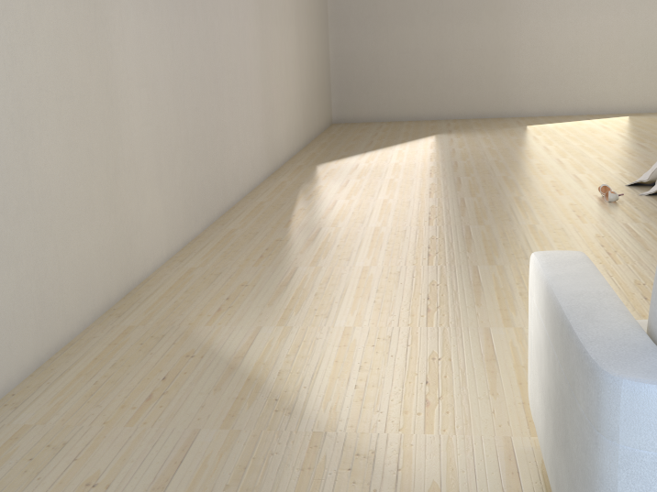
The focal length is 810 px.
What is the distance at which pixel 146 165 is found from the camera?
160 inches

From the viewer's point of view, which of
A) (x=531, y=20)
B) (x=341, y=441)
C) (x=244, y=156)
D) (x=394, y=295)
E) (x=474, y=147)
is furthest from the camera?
(x=531, y=20)

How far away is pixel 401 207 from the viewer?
5523 millimetres

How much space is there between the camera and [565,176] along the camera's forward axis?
644 cm

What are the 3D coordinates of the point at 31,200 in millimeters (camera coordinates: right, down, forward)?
(-1070, -165, 2903)

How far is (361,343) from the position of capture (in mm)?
3070

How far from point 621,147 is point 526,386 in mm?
5894

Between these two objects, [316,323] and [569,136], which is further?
[569,136]

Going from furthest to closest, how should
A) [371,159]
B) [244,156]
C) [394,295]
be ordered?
[371,159] > [244,156] > [394,295]

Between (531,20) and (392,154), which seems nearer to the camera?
(392,154)

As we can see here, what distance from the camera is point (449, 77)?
37.0 feet

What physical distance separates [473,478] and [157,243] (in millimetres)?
2540

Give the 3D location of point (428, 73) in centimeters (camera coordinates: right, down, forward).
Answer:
(139, -240, 1129)

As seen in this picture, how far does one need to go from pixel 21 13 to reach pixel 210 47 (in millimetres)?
2503

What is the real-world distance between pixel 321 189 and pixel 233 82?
43.3 inches

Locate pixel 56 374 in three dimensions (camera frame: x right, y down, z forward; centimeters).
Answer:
(-97, 46, 289)

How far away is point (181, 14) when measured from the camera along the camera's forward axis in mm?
4649

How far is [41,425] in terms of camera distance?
8.18ft

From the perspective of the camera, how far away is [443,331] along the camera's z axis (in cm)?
316

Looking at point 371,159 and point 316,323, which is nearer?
point 316,323

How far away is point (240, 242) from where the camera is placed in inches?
186

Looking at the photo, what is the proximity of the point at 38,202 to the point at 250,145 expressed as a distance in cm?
355

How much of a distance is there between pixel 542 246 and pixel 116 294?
2.21 meters
